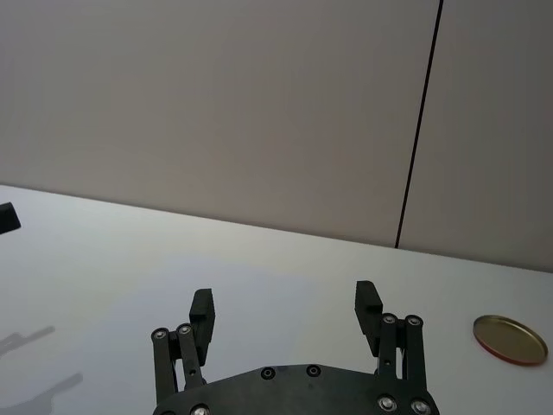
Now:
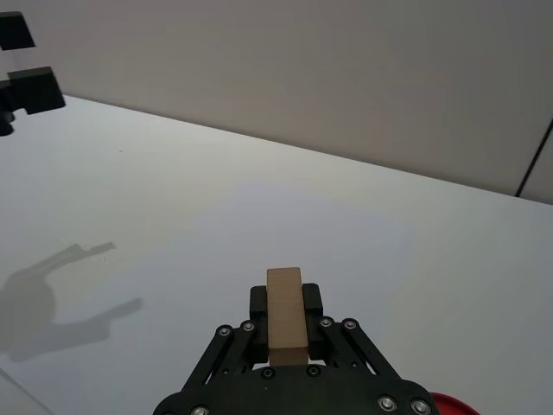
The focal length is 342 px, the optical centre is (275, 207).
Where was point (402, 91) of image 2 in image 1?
[294, 173]
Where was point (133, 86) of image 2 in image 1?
[65, 175]
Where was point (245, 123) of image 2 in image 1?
[172, 202]
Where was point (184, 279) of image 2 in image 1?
[120, 350]
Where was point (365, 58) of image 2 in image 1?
[263, 150]
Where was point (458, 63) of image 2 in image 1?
[330, 152]
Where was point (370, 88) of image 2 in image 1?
[270, 172]
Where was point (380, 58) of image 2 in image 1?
[274, 149]
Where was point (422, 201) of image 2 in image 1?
[318, 259]
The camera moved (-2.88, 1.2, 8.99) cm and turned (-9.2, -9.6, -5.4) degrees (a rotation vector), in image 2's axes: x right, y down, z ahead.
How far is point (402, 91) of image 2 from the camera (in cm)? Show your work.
In image 1: (294, 173)
Lens distortion: small
Without the rotation = (294, 173) rotated by (9.2, 9.6, 5.4) degrees = (360, 119)
Disparity in x = 360 - 402 = -42 px
Pixels from centre = 360 - 275 = 85 px
Depth = (focal length * move right - pixels from centre * move ahead) / disparity = (342 * (-2.88) - 85 * 8.99) / (-42) = (-984.96 - 764.15) / (-42) = -1749.11 / (-42) = 41.6 cm
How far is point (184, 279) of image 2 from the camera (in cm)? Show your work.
In image 1: (120, 350)
Lens distortion: small
Without the rotation = (120, 350) rotated by (9.2, 9.6, 5.4) degrees = (181, 272)
Disparity in y = 272 - 279 = -7 px, too small to triangulate
Estimated depth ~ 29.6 cm
